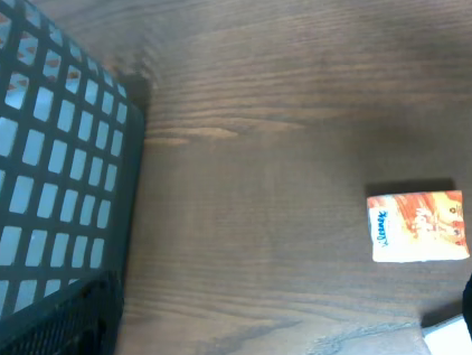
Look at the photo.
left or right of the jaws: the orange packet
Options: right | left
right
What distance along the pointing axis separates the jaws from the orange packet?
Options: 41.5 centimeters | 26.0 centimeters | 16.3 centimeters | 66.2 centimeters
16.3 centimeters
